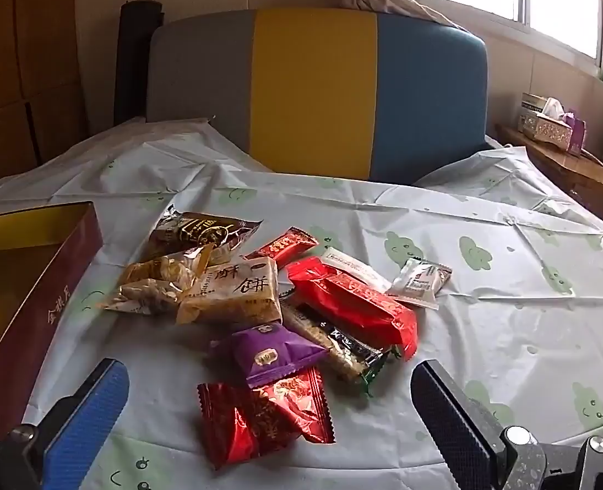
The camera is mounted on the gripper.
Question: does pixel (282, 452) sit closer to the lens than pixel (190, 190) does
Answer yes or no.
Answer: Yes.

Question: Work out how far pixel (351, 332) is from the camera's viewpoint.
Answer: ~23.3 centimetres.

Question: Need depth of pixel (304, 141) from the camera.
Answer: ~98.6 centimetres.

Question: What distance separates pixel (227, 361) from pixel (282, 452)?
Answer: ~7.8 centimetres.

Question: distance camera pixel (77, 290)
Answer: ~26.2 centimetres.

